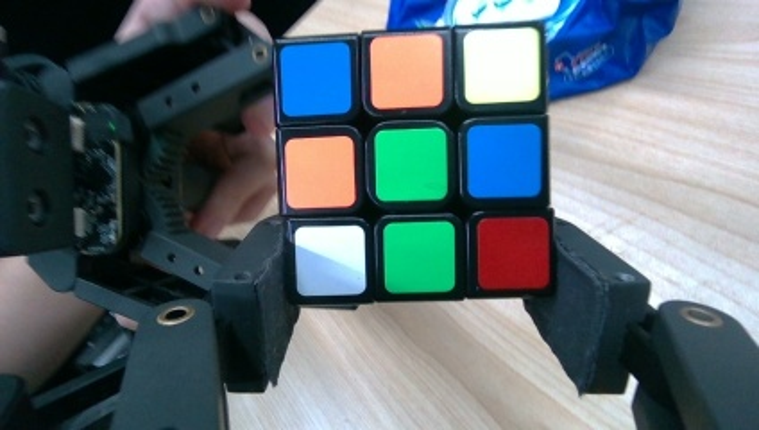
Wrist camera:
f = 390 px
Q1. Suppose a depth sensor read the colour puzzle cube at <412, 119> as exactly as far away as the blue wet-wipe pack at <604, 33>, and the reading for the blue wet-wipe pack at <604, 33> was accurate. Was the reading for the colour puzzle cube at <412, 119> too low or too high?
A. too high
B. too low
A1. A. too high

Q2. A tray lid slides in from the camera's right side. Which is hidden last: the colour puzzle cube at <412, 119> or the blue wet-wipe pack at <604, 33>?
A. the blue wet-wipe pack
B. the colour puzzle cube
A2. B. the colour puzzle cube

Q3. If the arm adds an item to the left end of the row formed by the blue wet-wipe pack at <604, 33> and the colour puzzle cube at <412, 119>, which one does it go next to, the blue wet-wipe pack at <604, 33> or the colour puzzle cube at <412, 119>?
A. the colour puzzle cube
B. the blue wet-wipe pack
A3. A. the colour puzzle cube

Q4. If a function returns true when its first argument is farther from the camera, does `check(the blue wet-wipe pack at <604, 33>, the colour puzzle cube at <412, 119>)` return true?
A. no
B. yes
A4. B. yes

Q5. If the photo were rotated 90 degrees clockwise, which would be further left: the blue wet-wipe pack at <604, 33> or the colour puzzle cube at <412, 119>?
A. the blue wet-wipe pack
B. the colour puzzle cube
A5. B. the colour puzzle cube

